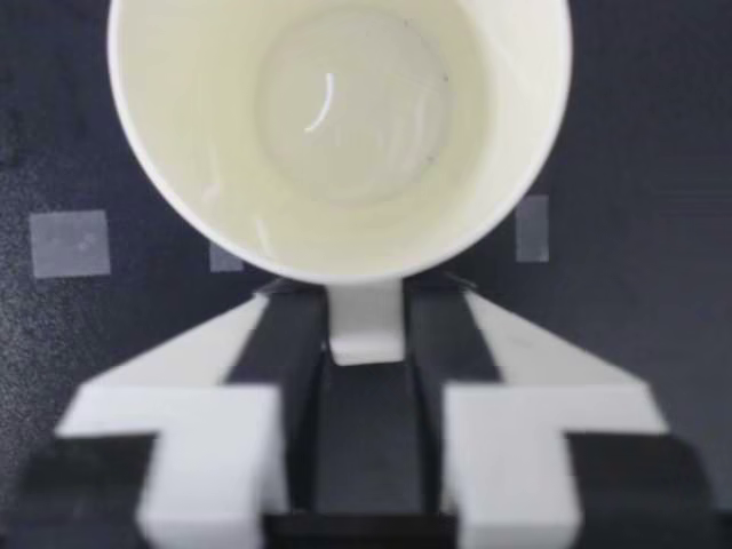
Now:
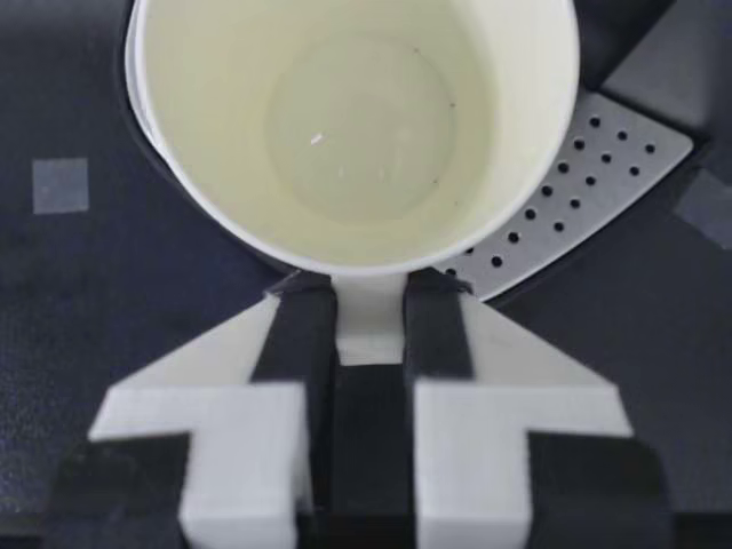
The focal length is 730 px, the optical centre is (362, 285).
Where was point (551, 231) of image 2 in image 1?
out of view
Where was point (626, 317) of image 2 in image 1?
out of view
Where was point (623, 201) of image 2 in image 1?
out of view
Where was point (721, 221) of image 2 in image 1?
out of view
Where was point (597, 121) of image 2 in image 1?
out of view
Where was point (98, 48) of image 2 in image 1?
out of view
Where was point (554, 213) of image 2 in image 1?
out of view
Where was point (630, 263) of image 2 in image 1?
out of view
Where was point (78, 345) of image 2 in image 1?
out of view
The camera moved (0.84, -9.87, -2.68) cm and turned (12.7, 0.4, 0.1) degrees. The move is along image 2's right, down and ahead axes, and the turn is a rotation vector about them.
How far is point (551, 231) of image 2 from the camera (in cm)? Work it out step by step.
In image 1: out of view, so can't triangulate
Estimated depth: about 21.8 cm
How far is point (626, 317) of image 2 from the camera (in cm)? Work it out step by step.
In image 1: out of view, so can't triangulate
Estimated depth: about 25.0 cm
